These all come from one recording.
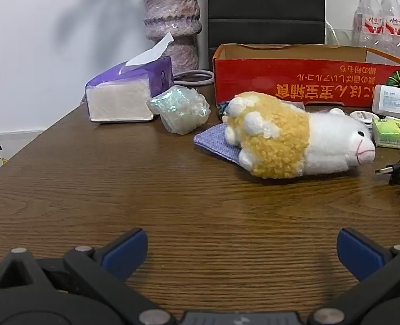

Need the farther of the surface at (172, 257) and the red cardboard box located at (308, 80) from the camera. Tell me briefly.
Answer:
The red cardboard box located at (308, 80), I'd say.
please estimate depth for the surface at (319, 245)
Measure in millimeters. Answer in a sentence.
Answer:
That's 175 millimetres.
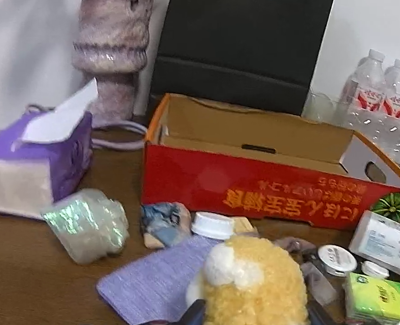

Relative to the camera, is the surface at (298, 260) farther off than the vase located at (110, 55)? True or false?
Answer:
False
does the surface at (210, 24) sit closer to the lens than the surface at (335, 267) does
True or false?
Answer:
False
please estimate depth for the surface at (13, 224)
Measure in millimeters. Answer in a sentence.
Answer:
Its depth is about 298 millimetres.
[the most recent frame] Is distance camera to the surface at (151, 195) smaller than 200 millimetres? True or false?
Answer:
False
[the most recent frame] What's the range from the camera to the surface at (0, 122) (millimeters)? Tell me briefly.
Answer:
Looks like 693 millimetres.
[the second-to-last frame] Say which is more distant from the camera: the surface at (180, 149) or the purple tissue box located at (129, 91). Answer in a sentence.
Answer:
The purple tissue box located at (129, 91) is more distant.
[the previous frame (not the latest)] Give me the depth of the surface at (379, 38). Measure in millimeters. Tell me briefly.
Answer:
588 millimetres from the camera.
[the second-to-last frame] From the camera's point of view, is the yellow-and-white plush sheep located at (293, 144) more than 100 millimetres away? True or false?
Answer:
True
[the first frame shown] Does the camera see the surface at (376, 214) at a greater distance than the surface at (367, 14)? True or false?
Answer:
False
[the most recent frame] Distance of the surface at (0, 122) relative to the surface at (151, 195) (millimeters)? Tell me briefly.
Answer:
~560 millimetres
